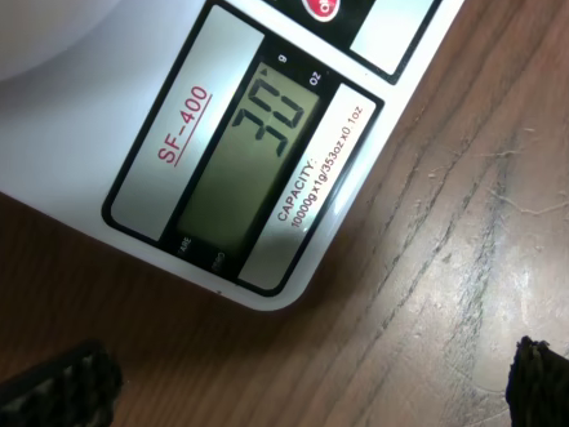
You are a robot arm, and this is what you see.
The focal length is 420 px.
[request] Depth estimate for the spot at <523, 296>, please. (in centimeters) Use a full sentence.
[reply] Along the camera's viewing axis, the spot at <523, 296> is 14.6 cm out.
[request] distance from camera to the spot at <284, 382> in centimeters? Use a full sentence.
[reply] Judging by eye, the spot at <284, 382> is 14.8 cm from the camera.
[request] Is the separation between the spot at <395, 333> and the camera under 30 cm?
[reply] Yes.
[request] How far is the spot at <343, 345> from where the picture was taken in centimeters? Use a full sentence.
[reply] The spot at <343, 345> lies at roughly 14.7 cm from the camera.
